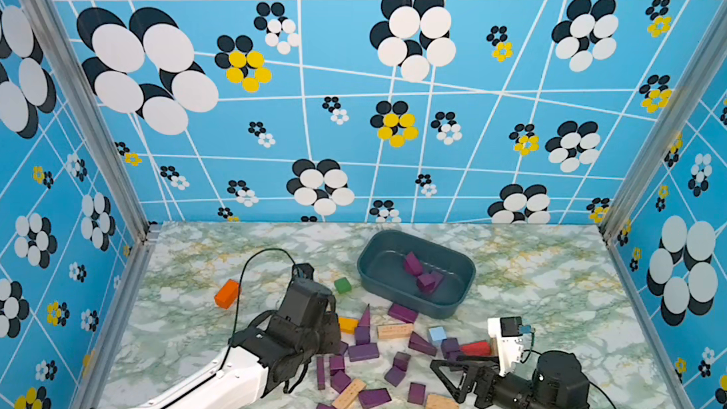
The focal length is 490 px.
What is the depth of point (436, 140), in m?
1.080
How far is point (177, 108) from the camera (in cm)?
101.6
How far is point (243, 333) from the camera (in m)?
0.635
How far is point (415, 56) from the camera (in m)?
0.935
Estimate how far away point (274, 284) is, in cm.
112.4
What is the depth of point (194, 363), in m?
0.995
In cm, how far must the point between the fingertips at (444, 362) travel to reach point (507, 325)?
13.5
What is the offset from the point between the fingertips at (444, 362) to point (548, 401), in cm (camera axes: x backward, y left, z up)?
15.4, -11.4, -2.6
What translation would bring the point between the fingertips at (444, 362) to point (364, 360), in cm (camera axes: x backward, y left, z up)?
-16.3, 13.0, -2.7
